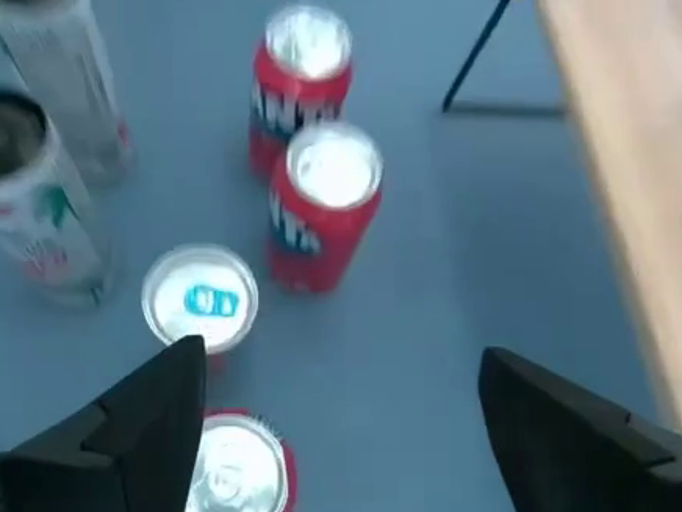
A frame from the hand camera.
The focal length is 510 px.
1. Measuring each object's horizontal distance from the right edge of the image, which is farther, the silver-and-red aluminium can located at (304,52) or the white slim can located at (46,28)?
the white slim can
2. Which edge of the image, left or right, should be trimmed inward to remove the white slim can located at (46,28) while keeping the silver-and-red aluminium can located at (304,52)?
left
